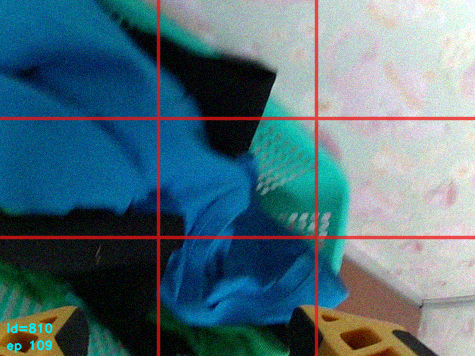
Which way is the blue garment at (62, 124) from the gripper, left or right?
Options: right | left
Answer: left
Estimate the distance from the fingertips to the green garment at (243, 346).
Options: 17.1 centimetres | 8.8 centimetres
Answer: 17.1 centimetres
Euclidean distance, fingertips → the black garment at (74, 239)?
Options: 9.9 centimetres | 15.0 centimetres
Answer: 9.9 centimetres
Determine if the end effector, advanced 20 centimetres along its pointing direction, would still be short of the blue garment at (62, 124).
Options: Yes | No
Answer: No
